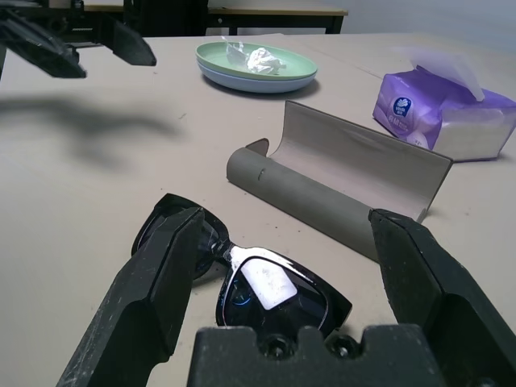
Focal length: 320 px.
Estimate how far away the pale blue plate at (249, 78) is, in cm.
45.8
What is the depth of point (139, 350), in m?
0.08
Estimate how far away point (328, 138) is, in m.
0.29
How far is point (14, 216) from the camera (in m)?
0.21
